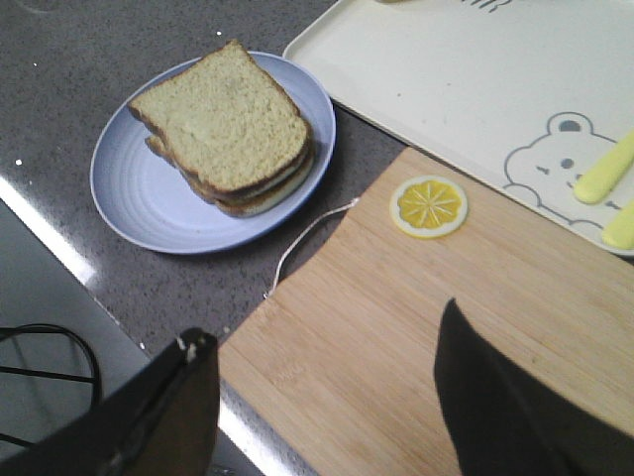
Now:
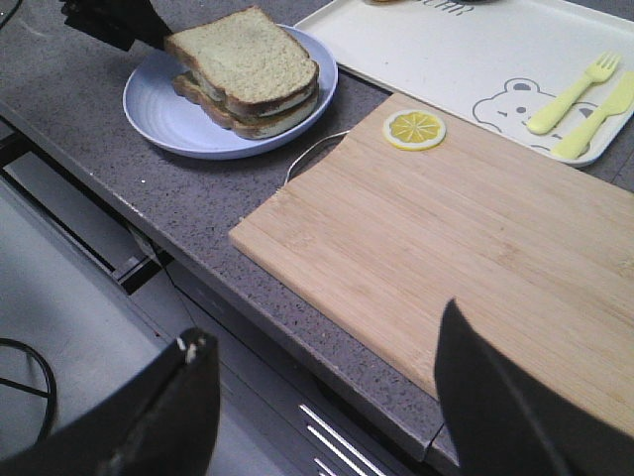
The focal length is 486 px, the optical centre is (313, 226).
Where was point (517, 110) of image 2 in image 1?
[562, 164]
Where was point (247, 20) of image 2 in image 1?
[224, 64]
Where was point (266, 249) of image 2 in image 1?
[251, 387]
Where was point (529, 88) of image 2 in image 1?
[579, 128]
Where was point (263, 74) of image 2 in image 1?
[242, 147]
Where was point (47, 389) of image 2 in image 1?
[92, 376]
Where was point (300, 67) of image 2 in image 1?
[288, 132]
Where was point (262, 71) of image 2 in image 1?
[241, 143]
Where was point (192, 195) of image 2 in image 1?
[172, 295]
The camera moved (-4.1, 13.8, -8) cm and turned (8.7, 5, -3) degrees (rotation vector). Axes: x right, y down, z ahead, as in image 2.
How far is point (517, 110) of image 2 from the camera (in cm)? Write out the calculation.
Same point in image 1: (562, 164)
Lens distortion: small
Without the rotation = (562, 164) rotated by (-8.7, -5, 3) degrees = (510, 251)
Parallax in y = 251 - 110 = 141 px
Pixels from centre = 251 - 226 = 25 px
Depth = (focal length * move down - pixels from centre * move ahead) / parallax = (486 * 13.8 - 25 * (-8)) / 141 = (6706.8 - (-200)) / 141 = 6906.8 / 141 = 49.0 cm
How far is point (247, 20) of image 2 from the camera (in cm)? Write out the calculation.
Same point in image 1: (224, 64)
Lens distortion: small
Without the rotation = (224, 64) rotated by (-8.7, -5, 3) degrees = (190, 135)
Parallax in y = 135 - 20 = 115 px
Pixels from centre = 135 - 226 = -91 px
Depth = (focal length * move down - pixels from centre * move ahead) / parallax = (486 * 13.8 - (-91) * (-8)) / 115 = (6706.8 - 728) / 115 = 5978.8 / 115 = 52.0 cm
